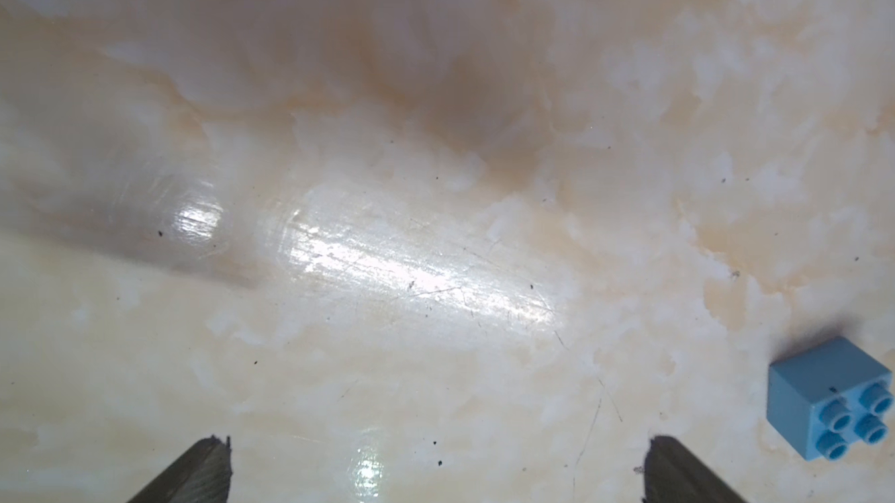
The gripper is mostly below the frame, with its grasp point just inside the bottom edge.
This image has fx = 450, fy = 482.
**what's the side-to-side gap from the fingers to the light blue brick seen at (827, 404)
Use centimetres. Round it. Tell me briefly.**
14 cm to the right, roughly.

**What's the remaining forward stroke to the light blue brick seen at (827, 404) in centimetres? Round it. Tell me briefly.**
5 cm from the fingertips.

